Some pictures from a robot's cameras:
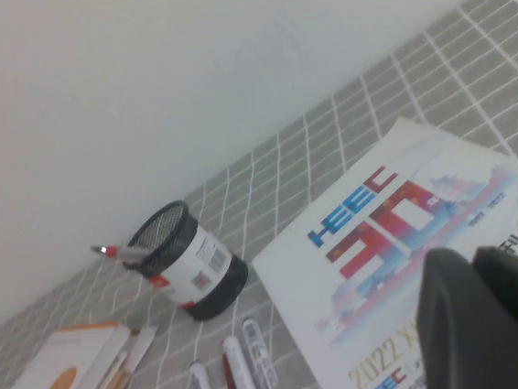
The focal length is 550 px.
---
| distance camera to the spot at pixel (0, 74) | 29 in |
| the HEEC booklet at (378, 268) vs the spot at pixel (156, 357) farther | the spot at pixel (156, 357) |
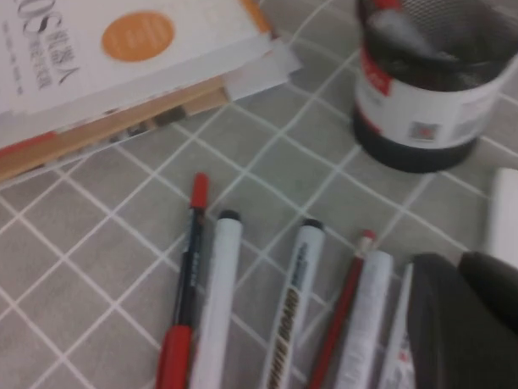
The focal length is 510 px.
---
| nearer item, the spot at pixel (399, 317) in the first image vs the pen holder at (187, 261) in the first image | the spot at pixel (399, 317) in the first image |
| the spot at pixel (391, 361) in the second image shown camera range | 10 in |
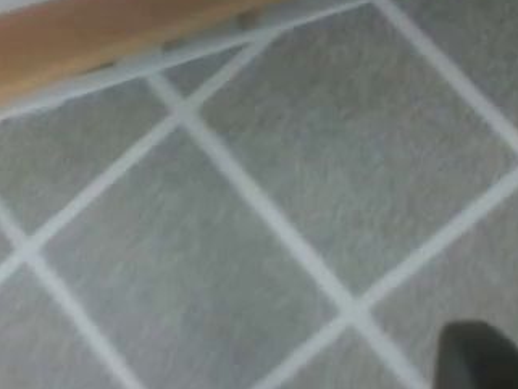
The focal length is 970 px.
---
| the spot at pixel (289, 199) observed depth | 7 in |
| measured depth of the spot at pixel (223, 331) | 7 in |
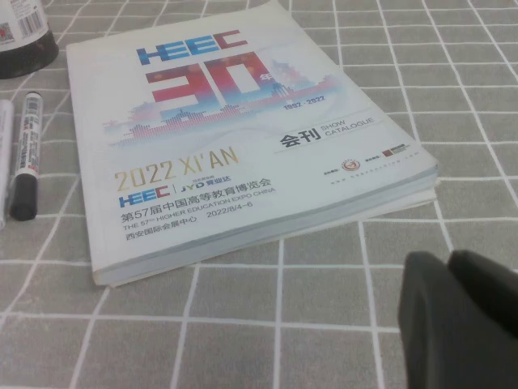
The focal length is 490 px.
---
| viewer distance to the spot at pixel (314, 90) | 15 in |
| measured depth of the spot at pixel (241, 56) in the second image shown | 14 in |
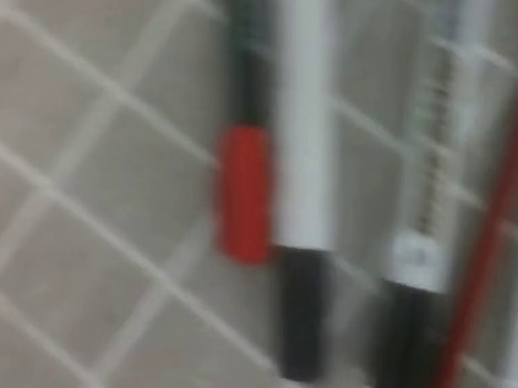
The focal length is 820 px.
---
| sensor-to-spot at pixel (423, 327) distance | 9 in |
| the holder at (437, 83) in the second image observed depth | 11 in |
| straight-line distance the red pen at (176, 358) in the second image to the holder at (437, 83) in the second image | 8 in |
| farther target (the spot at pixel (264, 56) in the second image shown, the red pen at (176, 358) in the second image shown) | the spot at pixel (264, 56) in the second image shown |
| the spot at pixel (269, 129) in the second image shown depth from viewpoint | 14 in |
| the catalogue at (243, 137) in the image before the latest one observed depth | 13 in |
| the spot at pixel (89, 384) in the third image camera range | 7 in |
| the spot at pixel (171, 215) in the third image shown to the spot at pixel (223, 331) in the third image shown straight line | 1 in |
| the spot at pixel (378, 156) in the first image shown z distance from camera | 21 in |
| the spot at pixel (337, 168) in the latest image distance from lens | 10 in |
